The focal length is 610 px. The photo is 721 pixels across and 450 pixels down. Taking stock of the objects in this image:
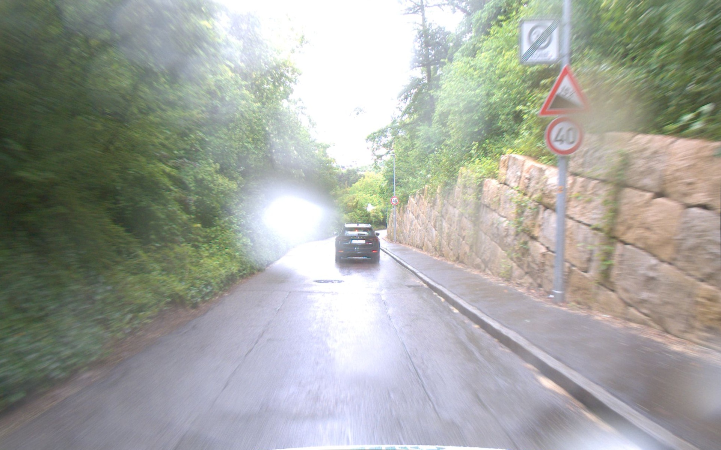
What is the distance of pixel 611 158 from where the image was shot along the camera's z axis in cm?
908

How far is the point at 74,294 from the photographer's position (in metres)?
7.13

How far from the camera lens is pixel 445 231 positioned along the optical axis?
21836 mm

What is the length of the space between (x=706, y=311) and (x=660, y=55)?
368 centimetres

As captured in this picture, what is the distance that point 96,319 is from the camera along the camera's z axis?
7183 millimetres

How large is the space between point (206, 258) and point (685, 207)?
9350 mm

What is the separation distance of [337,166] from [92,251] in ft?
183

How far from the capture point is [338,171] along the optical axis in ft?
191

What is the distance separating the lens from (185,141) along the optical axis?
1652 cm

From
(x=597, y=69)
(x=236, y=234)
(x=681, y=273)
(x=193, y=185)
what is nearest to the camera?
(x=681, y=273)

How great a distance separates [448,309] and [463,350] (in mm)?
3669

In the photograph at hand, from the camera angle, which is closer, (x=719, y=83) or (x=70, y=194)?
(x=719, y=83)

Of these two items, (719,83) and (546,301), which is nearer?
(719,83)

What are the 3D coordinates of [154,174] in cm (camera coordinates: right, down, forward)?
(-413, -87, 1184)

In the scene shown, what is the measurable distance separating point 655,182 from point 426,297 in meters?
6.26

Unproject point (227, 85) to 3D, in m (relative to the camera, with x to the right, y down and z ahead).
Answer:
(-3.95, -3.68, 17.20)

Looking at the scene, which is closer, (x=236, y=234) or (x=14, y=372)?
(x=14, y=372)

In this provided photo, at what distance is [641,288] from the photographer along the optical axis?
7.77 metres

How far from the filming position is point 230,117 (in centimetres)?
1873

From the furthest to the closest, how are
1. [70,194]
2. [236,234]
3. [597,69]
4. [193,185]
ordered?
[236,234] → [193,185] → [597,69] → [70,194]

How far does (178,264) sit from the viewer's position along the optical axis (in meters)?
11.2

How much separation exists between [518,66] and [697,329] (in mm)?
4674

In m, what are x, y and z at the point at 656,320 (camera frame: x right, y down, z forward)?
(3.51, 1.14, 7.34)
